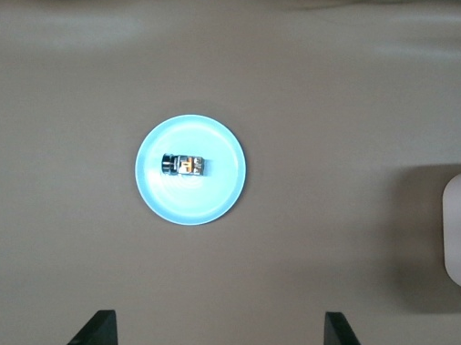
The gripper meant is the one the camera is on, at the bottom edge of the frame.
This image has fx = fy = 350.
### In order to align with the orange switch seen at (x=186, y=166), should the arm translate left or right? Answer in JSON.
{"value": "left"}

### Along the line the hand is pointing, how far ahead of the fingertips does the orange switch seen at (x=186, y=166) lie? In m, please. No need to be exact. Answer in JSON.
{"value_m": 0.42}

